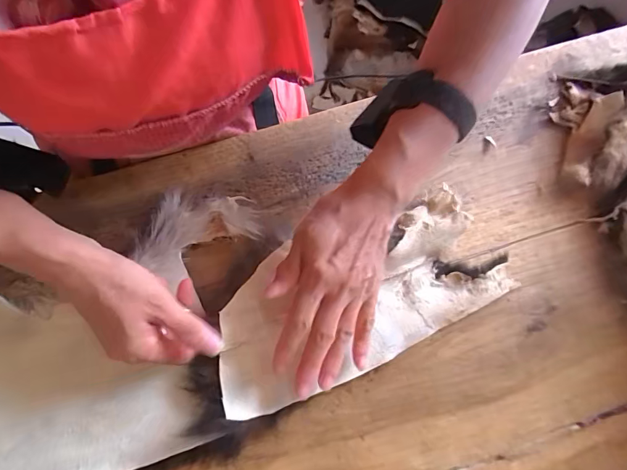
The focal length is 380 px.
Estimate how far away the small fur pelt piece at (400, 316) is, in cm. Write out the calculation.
Opposite edges: (218, 375), (507, 253)
Actual size ≈ 29.4 cm
Apparent size = √((507 − 218)² + (375 − 253)²) = 314 px
Distance = focal length × actual size / apparent size = 380 × 29.4 / 314 = 35.6 cm
